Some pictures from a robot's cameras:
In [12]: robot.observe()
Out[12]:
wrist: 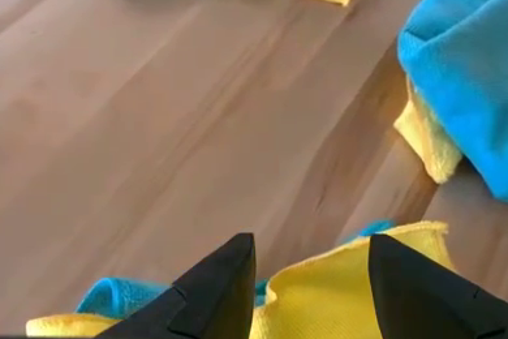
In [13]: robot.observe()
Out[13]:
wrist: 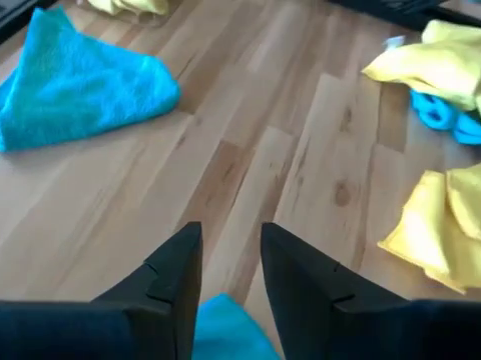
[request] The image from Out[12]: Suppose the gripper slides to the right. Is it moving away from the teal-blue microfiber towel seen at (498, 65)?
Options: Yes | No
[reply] No
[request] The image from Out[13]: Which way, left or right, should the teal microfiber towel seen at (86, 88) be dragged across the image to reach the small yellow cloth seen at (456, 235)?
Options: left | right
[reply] right
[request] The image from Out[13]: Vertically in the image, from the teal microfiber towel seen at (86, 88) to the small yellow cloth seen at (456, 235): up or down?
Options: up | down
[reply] down
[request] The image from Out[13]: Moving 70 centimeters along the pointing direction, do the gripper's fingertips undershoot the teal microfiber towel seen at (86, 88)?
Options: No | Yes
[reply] No
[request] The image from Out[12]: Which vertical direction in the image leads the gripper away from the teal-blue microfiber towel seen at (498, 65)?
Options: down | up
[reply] down
